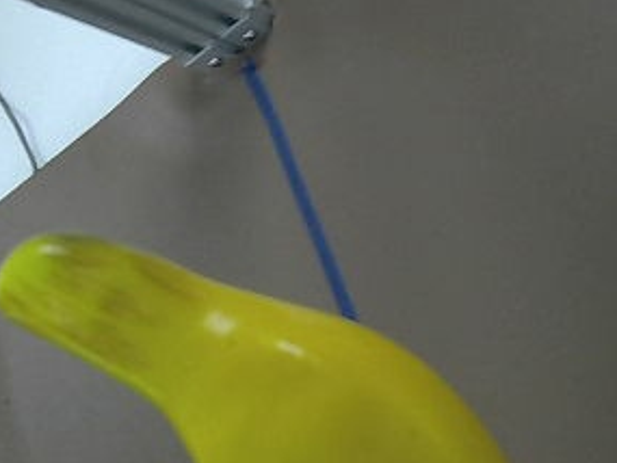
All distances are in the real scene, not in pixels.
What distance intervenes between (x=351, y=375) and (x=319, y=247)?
48.7 centimetres

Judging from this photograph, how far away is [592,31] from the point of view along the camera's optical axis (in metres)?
0.53

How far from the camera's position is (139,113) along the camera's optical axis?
2.384 feet

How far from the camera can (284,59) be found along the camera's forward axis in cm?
65.4

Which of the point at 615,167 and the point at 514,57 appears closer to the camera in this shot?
the point at 615,167

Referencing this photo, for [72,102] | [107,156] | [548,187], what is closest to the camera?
[548,187]

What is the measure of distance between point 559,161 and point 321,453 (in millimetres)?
428

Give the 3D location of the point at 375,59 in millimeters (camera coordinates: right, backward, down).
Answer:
(41, -611, -106)

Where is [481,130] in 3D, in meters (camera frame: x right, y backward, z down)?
(0.099, -0.563, -0.057)

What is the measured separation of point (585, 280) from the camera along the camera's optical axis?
51.8cm

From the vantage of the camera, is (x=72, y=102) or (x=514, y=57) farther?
(x=72, y=102)

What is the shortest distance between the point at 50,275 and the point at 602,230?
1.340ft

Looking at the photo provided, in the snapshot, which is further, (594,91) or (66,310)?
(594,91)

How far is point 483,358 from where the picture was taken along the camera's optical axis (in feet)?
1.79

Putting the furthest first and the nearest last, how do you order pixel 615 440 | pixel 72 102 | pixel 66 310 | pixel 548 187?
pixel 72 102, pixel 548 187, pixel 615 440, pixel 66 310

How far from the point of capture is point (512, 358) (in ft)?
1.76

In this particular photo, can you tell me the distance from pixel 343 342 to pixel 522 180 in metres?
0.42

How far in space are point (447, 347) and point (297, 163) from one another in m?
0.16

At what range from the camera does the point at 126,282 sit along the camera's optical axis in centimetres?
15.1

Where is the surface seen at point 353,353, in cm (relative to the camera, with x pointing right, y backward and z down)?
(0.6, -13.7, 1.7)

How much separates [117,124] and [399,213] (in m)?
0.25

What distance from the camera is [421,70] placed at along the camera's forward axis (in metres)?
0.59

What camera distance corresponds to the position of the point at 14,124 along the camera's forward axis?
986mm
